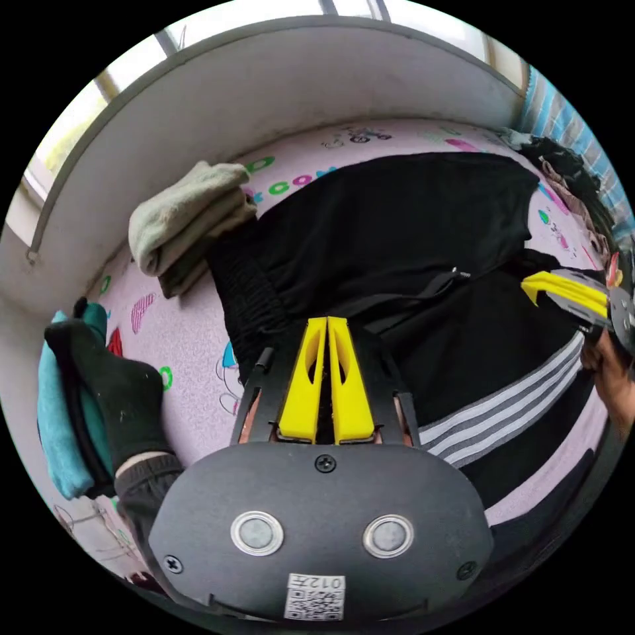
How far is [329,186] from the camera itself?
0.827 ft

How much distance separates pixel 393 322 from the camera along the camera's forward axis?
0.572ft

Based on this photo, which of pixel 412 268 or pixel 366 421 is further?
pixel 412 268

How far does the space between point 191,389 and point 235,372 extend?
0.081 meters

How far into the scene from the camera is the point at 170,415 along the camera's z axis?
20.0 centimetres

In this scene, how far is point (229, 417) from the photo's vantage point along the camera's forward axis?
18.6 centimetres

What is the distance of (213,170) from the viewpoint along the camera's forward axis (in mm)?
179

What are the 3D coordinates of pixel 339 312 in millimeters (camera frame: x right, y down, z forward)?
(20, -11, 189)

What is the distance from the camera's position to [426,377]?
0.156 m

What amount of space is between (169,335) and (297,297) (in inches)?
9.15

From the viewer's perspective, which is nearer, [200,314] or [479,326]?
[479,326]

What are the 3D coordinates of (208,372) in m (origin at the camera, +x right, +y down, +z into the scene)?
(-0.143, 0.063, 0.209)

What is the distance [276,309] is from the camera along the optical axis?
0.191 meters

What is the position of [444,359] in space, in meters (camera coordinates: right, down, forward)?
(0.124, 0.036, 0.159)

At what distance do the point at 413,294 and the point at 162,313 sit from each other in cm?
39.0

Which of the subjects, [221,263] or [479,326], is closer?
[479,326]

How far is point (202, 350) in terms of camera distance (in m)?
0.220

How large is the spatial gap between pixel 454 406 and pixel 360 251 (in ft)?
0.657

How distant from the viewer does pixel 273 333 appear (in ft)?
0.590

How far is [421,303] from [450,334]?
0.045 m

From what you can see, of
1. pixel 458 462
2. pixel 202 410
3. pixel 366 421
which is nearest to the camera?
pixel 366 421

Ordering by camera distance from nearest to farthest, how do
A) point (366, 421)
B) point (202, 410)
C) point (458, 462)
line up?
point (366, 421), point (458, 462), point (202, 410)

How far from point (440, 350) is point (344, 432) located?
150 millimetres
